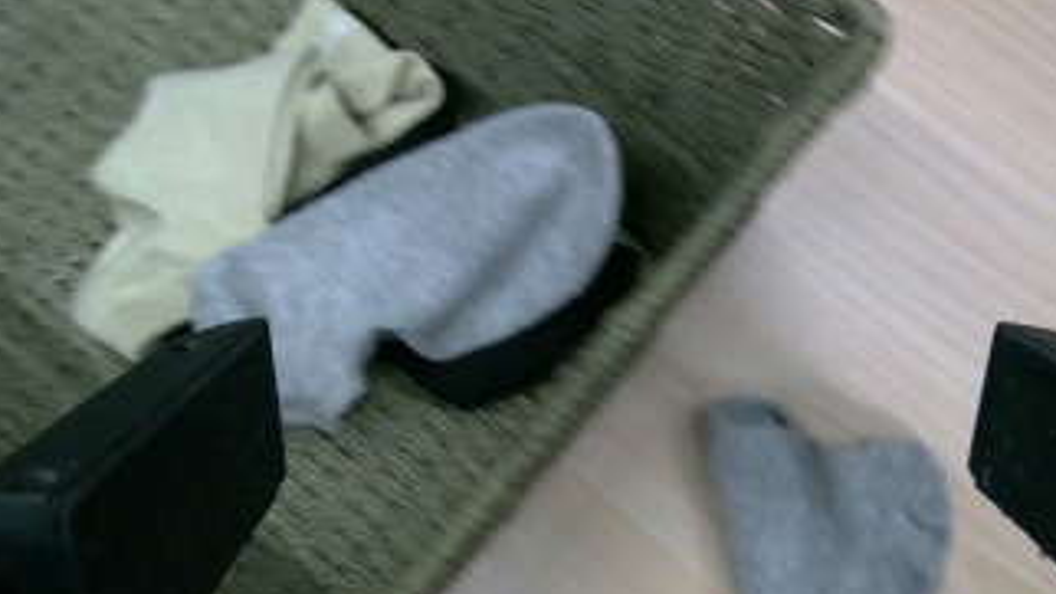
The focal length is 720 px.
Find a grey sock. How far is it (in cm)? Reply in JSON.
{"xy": [837, 510], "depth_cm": 22.5}
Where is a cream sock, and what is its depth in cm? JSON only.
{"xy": [244, 136], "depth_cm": 23.5}
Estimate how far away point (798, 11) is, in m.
0.161
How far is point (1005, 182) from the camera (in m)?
0.263
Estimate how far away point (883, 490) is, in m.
0.227
